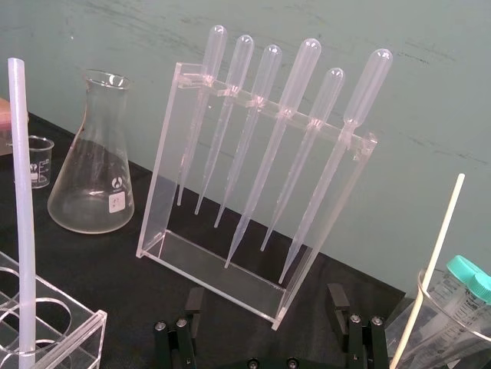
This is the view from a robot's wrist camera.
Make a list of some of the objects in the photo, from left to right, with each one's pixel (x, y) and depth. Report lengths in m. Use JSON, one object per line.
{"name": "small glass beaker", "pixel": [41, 148], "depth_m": 0.326}
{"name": "glass Erlenmeyer flask", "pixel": [91, 193], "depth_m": 0.291}
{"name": "clear plastic pipette", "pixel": [215, 46], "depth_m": 0.225}
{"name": "clear acrylic pipette rack", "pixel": [234, 248], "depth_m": 0.316}
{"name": "clear plastic pipette", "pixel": [244, 49], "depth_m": 0.218}
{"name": "clear plastic pipette", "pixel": [270, 62], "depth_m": 0.211}
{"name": "clear plastic pipette", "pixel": [309, 51], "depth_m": 0.198}
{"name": "clear plastic pipette", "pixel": [333, 81], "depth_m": 0.203}
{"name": "clear plastic pipette", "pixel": [374, 73], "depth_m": 0.198}
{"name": "large clear beaker", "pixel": [460, 328], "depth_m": 0.219}

